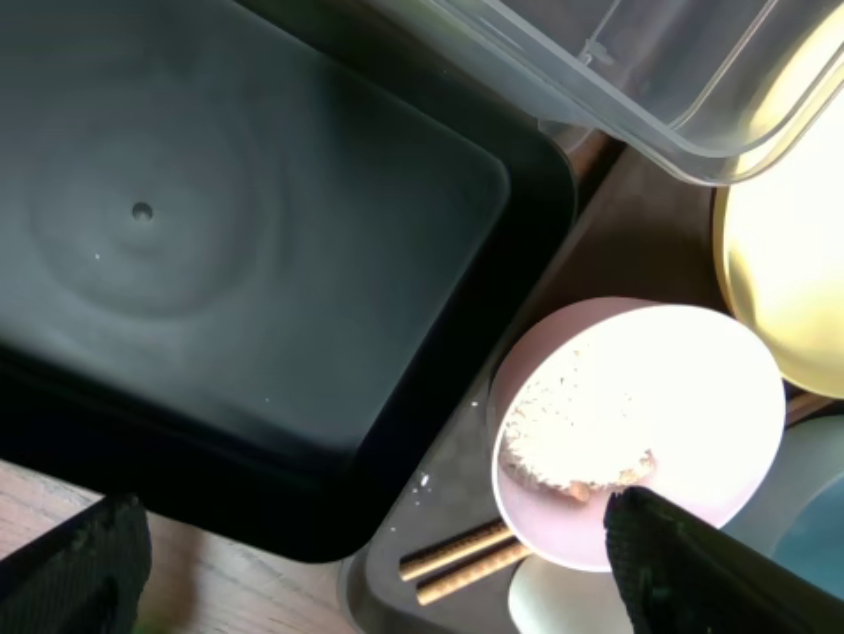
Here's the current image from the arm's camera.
<question>Robot, how far are your fingertips from the black tray @ (186, 225)? Answer in a sentence.</question>
<answer>The straight-line distance between the gripper tips and the black tray @ (186, 225) is 162 millimeters.</answer>
